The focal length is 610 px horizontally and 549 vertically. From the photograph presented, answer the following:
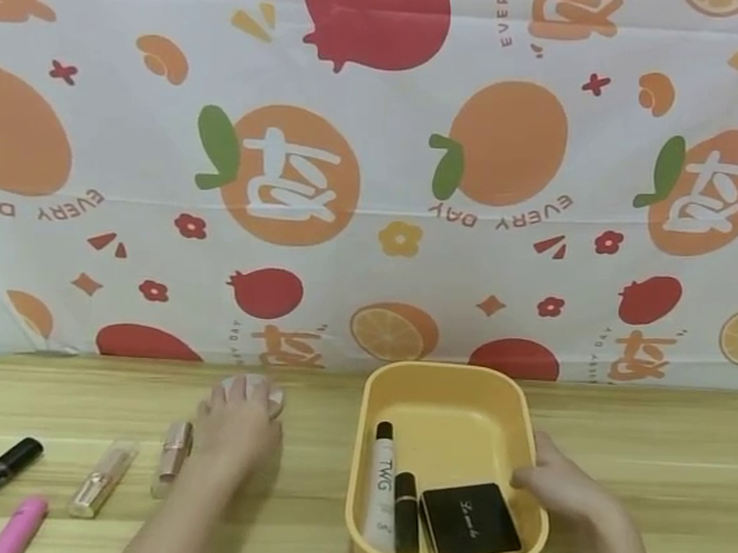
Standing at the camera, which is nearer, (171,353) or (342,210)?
(342,210)

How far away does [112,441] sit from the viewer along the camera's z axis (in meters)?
0.609

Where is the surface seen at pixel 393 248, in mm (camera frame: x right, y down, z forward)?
(25, -31, 613)

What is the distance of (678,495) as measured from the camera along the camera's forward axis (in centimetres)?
61.5

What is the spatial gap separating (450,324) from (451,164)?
21.4 centimetres

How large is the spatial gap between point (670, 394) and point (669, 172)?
0.338 meters

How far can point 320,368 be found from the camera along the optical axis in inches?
29.08

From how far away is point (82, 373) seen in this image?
0.701 metres

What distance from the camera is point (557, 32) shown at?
1.545 feet

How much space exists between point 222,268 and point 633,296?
442 mm

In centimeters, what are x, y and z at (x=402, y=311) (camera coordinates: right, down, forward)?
(3.7, 4.2, 66.8)

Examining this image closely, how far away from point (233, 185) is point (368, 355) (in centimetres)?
26.9

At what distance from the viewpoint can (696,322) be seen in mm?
689

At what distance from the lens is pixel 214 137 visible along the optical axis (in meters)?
0.542

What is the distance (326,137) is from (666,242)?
1.214 ft

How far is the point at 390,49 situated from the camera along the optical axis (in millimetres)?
487

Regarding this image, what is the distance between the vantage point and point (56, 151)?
562 mm

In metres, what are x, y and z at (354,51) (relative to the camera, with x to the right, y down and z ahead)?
(-0.012, -0.201, 0.490)

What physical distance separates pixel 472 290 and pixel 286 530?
301 millimetres
